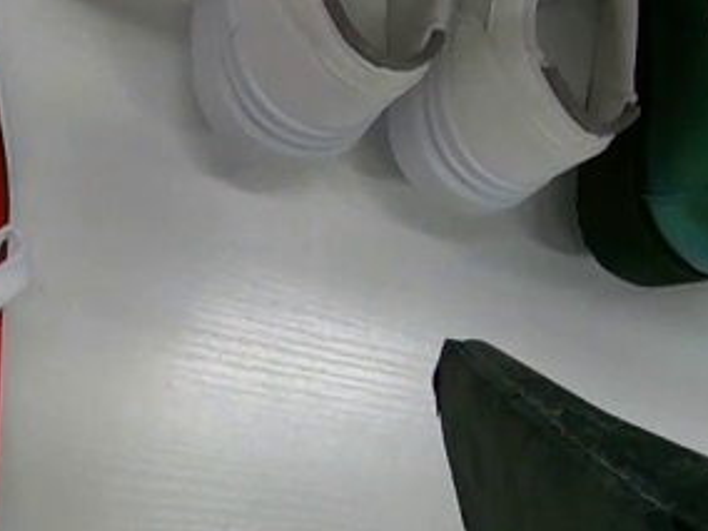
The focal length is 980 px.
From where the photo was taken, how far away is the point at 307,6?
0.988ft

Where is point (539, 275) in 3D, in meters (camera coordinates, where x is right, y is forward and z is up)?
(0.084, 0.469, -0.004)

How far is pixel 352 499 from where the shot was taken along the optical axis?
41.2 cm

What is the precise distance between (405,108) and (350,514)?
0.551 feet

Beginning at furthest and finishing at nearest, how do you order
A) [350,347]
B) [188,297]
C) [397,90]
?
[350,347] > [188,297] > [397,90]

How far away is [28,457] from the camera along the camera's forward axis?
0.345 meters

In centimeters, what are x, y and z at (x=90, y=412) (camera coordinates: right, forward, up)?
(-9.9, 35.8, -5.5)

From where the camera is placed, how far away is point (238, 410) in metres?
0.388

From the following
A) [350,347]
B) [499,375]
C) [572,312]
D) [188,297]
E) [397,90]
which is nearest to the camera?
[499,375]

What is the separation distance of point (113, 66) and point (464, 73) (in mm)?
133

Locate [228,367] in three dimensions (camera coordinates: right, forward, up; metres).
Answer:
(-0.051, 0.388, -0.041)

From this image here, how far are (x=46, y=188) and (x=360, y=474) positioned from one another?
176 millimetres

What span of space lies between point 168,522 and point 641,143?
24.4 centimetres

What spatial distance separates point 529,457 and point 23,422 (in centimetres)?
27.2

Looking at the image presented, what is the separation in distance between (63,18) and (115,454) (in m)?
0.168

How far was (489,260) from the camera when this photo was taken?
45.5 centimetres

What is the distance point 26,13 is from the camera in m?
0.355

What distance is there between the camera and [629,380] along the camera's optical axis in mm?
492

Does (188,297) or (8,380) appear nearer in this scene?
(8,380)

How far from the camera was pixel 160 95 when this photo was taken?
380mm

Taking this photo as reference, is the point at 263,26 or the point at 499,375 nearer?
the point at 499,375

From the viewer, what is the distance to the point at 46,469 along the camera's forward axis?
0.348m

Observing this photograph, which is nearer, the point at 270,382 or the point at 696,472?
the point at 696,472
